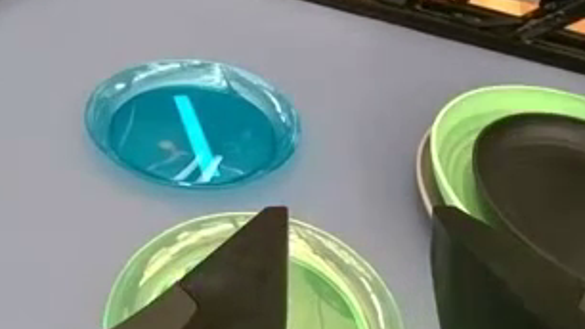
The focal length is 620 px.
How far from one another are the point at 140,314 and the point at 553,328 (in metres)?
0.044

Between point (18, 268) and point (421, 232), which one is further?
point (421, 232)

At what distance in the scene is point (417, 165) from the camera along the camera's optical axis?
0.458 m

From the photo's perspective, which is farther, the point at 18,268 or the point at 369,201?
the point at 369,201

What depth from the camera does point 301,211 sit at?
1.372 feet

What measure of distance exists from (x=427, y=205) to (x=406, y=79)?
188 millimetres

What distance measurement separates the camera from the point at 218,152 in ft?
1.479

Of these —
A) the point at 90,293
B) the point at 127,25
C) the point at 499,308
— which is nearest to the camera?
the point at 499,308

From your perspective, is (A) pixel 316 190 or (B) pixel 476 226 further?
(A) pixel 316 190

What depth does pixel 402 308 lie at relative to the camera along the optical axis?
0.371 m

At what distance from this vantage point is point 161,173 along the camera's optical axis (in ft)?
1.387

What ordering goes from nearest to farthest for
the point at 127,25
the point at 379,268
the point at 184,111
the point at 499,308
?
the point at 499,308 < the point at 379,268 < the point at 184,111 < the point at 127,25

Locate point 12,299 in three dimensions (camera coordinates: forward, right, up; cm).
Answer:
(33.2, -14.7, -7.1)

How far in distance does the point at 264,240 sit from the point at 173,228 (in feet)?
0.977

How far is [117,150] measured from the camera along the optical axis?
1.422 feet

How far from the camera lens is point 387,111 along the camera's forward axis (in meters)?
0.531

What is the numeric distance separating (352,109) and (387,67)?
0.088 meters

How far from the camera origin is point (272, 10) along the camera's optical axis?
64.2cm

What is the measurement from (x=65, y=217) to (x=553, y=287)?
0.350 m

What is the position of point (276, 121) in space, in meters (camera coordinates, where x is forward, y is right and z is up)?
(0.481, -0.012, 0.034)

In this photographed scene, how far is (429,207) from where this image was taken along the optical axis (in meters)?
0.423

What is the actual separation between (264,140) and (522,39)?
0.357 meters

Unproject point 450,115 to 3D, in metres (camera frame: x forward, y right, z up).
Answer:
(0.485, 0.124, 0.039)
